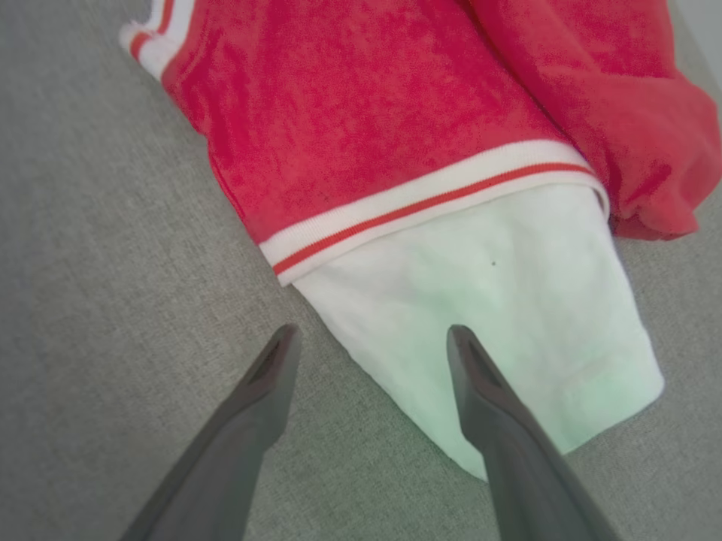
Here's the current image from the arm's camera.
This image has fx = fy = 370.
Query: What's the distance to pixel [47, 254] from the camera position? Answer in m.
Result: about 0.132 meters
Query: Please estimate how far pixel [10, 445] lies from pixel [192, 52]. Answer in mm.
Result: about 160 millimeters
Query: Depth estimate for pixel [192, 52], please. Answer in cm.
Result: about 14.5 centimeters
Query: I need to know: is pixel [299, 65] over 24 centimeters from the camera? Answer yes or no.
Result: no
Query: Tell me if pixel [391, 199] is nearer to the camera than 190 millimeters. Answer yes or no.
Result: yes
